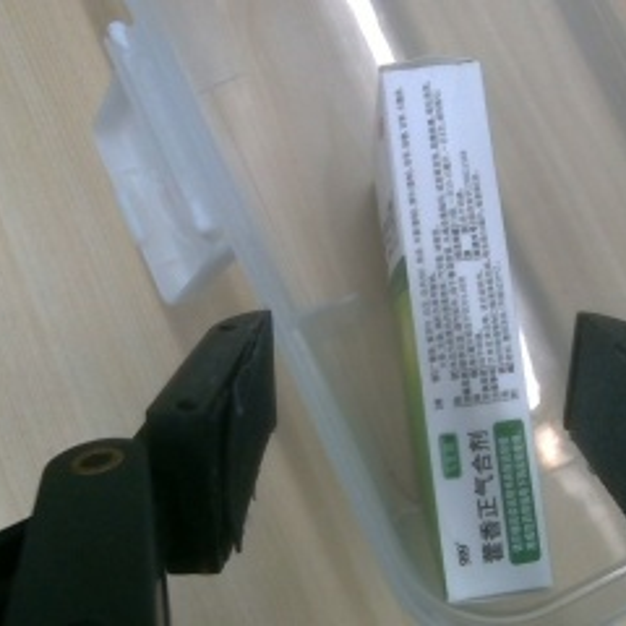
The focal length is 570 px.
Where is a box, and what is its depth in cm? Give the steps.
Location: (436, 176)
Opposite edges: (418, 64), (496, 593)
Apparent size = √((496 − 418)² + (593 − 64)²) = 535 px
Actual size ≈ 13.9 cm
Distance from the camera = focal length × actual size ÷ apparent size = 570 × 13.9 ÷ 535 = 14.8 cm
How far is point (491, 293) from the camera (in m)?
0.148
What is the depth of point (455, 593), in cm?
14.2
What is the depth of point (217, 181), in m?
0.146
